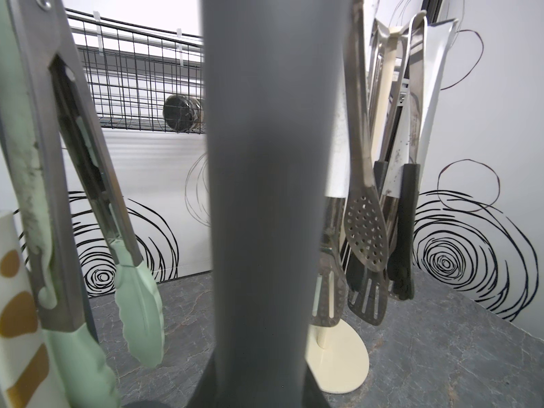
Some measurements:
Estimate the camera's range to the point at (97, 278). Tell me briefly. From the lens, the point at (97, 278) is about 0.439 m away.
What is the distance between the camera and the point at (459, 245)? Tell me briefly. In camera coordinates, the point at (459, 245) has a depth of 0.594 m.
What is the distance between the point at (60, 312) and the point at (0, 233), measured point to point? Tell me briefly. As the crow flies, the point at (60, 312) to the point at (0, 233) is 0.040 m.
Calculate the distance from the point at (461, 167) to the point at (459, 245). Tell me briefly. The real-world distance between the point at (461, 167) and the point at (459, 245) is approximately 0.179 m.
